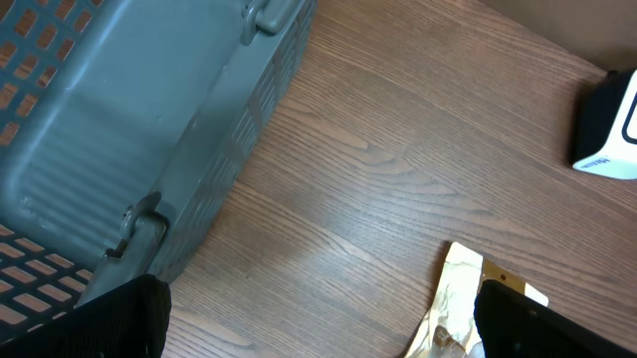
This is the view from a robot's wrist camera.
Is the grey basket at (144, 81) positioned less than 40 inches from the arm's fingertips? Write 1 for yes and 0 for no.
1
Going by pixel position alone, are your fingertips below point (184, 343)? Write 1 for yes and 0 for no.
0
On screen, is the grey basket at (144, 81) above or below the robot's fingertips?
above
